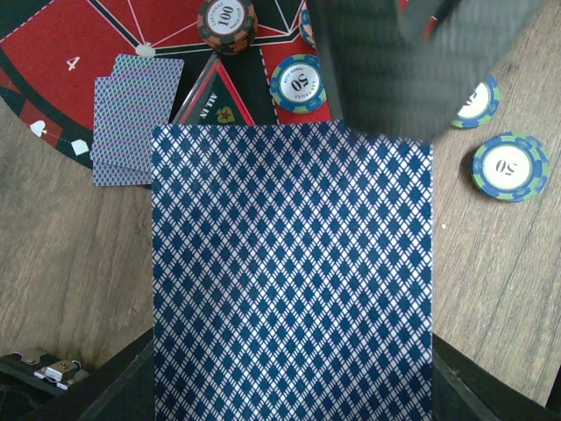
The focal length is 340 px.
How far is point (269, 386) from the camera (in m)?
0.07
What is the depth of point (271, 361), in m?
0.07
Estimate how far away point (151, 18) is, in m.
0.26
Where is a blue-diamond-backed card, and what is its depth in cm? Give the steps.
Location: (293, 230)
Edges: (153, 271), (431, 271)
Span in the image = 431 - 153 = 278 px
Real span ≈ 5.8 cm
Distance from the camera = focal length × real span / span in the image = 340 × 5.8 / 278 = 7.1 cm
